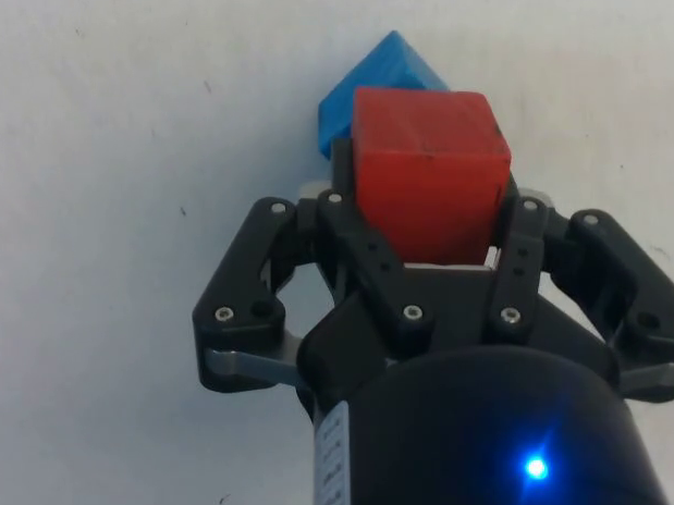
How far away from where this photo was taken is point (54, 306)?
0.38m

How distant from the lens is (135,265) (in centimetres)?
36.3

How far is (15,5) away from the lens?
0.28 m

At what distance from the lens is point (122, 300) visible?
1.236 ft

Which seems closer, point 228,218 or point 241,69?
point 241,69

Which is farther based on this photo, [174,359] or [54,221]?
[174,359]

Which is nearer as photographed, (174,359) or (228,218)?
(228,218)

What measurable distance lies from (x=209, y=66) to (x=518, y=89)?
14.2cm

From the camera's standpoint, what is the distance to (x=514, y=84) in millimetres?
309

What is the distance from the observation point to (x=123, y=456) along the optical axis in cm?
45.5

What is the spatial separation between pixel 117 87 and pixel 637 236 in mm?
275

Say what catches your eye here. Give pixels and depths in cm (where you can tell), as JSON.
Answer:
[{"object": "blue cube", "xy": [372, 71], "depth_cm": 27.6}, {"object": "red cube", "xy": [428, 172]}]

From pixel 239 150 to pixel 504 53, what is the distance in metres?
0.13

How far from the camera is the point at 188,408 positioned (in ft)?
1.41

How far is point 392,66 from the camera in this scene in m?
0.26

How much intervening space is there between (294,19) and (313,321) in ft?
0.56

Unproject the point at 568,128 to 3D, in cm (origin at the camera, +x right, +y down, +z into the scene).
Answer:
(11.2, -5.9, 32.2)

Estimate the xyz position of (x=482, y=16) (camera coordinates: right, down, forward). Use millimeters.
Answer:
(63, -102, 292)
